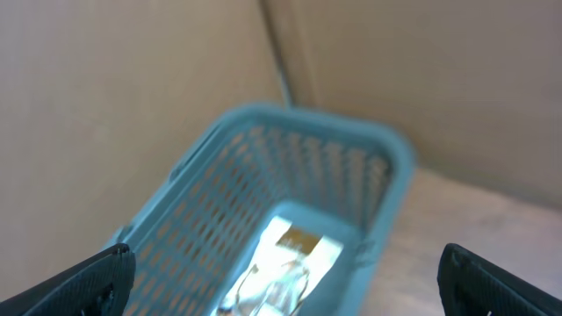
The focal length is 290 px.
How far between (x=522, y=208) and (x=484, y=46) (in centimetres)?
33.1

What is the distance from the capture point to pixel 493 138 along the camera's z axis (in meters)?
0.485

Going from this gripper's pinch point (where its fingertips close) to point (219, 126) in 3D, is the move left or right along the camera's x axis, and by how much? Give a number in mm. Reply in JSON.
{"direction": "left", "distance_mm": 97}

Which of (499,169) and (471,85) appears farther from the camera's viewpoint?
(499,169)

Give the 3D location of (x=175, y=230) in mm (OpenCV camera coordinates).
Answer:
(-159, 106, 423)

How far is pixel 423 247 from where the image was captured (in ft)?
1.736

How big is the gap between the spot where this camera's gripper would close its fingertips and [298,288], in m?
0.452

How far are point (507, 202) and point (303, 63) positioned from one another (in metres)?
0.493

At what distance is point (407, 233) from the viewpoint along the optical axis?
0.553 m

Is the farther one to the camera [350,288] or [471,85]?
[471,85]

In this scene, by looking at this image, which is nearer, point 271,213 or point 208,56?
point 208,56

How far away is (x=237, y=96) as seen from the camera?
0.613 metres

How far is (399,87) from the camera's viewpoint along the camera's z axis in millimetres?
522

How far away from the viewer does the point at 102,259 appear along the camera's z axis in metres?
0.078

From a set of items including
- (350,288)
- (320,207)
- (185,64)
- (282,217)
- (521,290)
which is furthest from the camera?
(282,217)

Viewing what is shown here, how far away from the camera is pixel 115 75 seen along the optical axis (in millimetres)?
402

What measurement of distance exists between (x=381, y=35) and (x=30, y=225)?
0.580 meters

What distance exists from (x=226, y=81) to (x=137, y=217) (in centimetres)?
31.4

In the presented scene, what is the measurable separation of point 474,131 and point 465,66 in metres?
0.133

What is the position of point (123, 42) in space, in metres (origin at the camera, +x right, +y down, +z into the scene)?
(-0.224, -0.165, 0.399)

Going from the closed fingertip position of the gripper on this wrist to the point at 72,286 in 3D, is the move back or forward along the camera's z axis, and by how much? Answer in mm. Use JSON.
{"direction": "back", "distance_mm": 29}

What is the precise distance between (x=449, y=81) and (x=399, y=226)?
0.285 m

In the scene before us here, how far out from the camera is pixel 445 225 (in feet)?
1.785

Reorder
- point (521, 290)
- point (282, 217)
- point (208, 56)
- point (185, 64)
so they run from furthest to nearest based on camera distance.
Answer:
1. point (282, 217)
2. point (208, 56)
3. point (185, 64)
4. point (521, 290)

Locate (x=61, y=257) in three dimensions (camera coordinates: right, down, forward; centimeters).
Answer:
(-32.1, 14.4, 41.1)

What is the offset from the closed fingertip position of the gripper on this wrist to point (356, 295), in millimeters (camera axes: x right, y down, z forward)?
(68, 89, 161)

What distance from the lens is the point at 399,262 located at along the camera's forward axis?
1.714 feet
